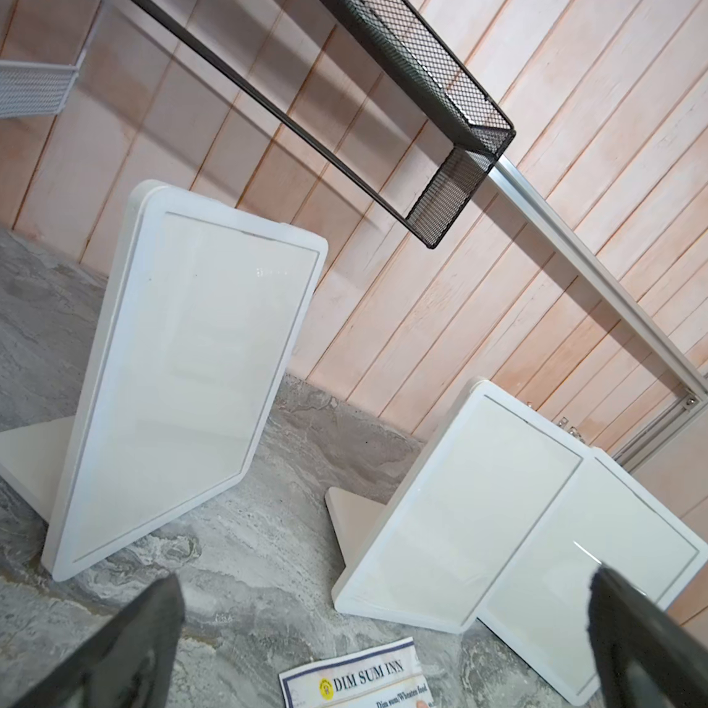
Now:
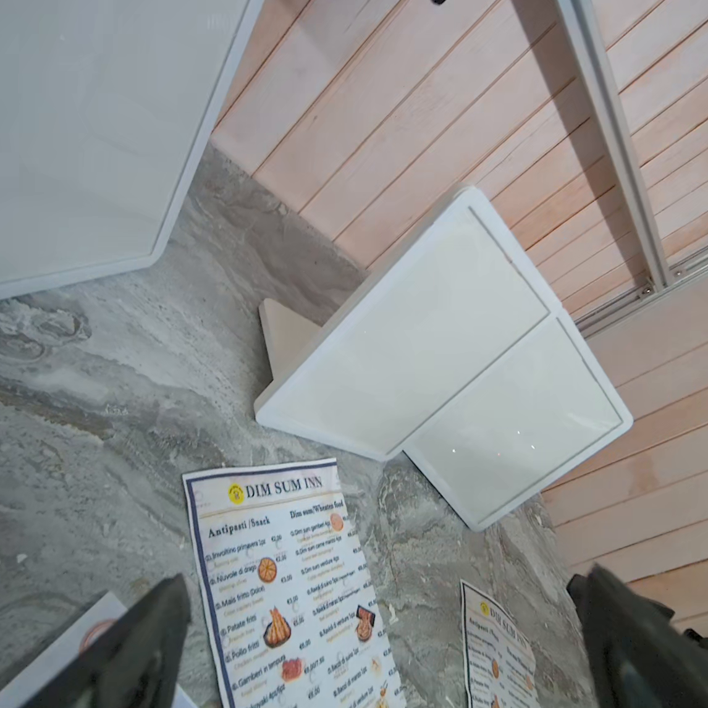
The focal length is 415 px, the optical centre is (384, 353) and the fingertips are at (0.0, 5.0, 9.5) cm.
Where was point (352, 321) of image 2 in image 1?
[407, 502]
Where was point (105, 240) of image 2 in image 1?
[211, 471]
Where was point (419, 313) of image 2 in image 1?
[463, 483]
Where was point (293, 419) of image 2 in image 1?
[368, 602]
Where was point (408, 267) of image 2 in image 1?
[445, 449]
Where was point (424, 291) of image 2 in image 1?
[464, 465]
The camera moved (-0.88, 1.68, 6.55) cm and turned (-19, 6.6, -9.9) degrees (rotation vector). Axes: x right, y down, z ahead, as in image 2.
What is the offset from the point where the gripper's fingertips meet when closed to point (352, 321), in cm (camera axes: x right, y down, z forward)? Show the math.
Match in image 1: (407, 502)
Lens distortion: small, but non-square pixels can throw off triangulation
Estimated depth: about 28.2 cm
Right of the camera: about -2.2 cm
Down from the camera: about -2.0 cm
Offset = (right, down, depth) - fingertips = (-2.2, -2.0, 28.2) - (0.0, 5.0, 9.5) = (-2.2, -7.0, 18.7) cm
Between the fingers? no
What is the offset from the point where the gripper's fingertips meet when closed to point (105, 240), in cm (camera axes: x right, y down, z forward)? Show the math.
Match in image 1: (211, 471)
Lens distortion: small, but non-square pixels can throw off triangulation
Estimated depth: about 25.1 cm
Right of the camera: about -16.9 cm
Down from the camera: about -6.5 cm
Offset = (right, down, depth) - fingertips = (-16.9, -6.5, 25.1) - (0.0, 5.0, 9.5) = (-16.9, -11.5, 15.6) cm
Between the fingers? no
